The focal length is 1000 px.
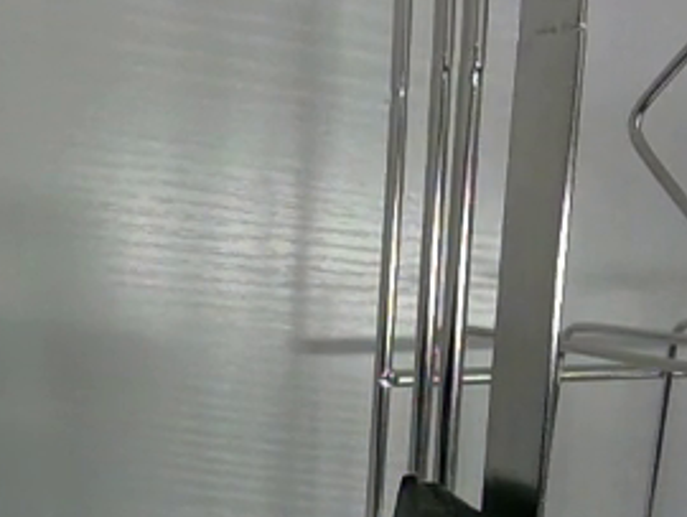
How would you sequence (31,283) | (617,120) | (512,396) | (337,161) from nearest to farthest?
(512,396) → (31,283) → (337,161) → (617,120)

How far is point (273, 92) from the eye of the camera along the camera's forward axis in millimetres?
229

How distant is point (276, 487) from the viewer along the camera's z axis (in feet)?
0.774

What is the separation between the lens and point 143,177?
0.220 meters

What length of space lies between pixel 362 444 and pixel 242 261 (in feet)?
0.179

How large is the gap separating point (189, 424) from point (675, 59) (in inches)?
5.82

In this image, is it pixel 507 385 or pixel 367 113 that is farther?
pixel 367 113

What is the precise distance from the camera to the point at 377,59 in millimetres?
237

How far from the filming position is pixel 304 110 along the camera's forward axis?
0.760 ft

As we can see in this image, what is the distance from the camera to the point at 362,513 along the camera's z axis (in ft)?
0.802

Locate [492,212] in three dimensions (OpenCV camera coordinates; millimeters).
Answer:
(35, -10, 248)

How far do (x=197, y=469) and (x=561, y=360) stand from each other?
0.095 m

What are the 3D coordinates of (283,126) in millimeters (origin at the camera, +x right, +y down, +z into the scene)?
(-14, -29, 230)

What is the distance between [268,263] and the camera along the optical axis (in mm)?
231

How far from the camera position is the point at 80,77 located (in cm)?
21.4

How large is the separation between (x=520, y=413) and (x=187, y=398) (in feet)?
0.372

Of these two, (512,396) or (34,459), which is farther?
(34,459)

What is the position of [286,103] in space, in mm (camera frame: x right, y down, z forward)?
(-13, -34, 230)

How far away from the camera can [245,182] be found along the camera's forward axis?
0.228m

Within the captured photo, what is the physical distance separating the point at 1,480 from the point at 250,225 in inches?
3.18

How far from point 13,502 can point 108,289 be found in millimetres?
53

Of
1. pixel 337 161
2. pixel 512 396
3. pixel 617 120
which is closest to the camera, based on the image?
pixel 512 396
